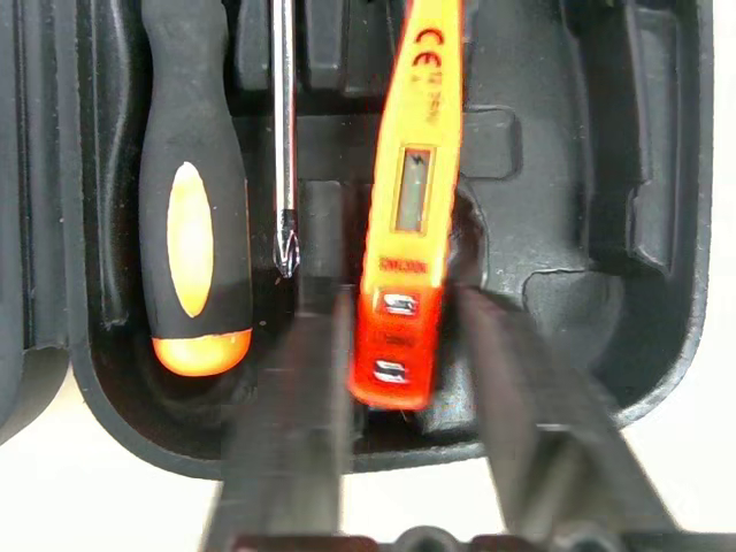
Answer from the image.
> what's the real distance the slim orange tester screwdriver at (x=407, y=207) to the spot at (x=213, y=212)
Tell me briefly.
roughly 1.8 inches
> what's the real distance the spot at (x=635, y=413) to the spot at (x=539, y=259)
Tell me briefly.
roughly 1.7 inches
> what's the real distance the spot at (x=165, y=311) to the spot at (x=291, y=201)
Tell me briefly.
roughly 1.4 inches
> what's the real distance the spot at (x=121, y=268) to the spot at (x=506, y=79)
Tell me briefly.
roughly 4.2 inches
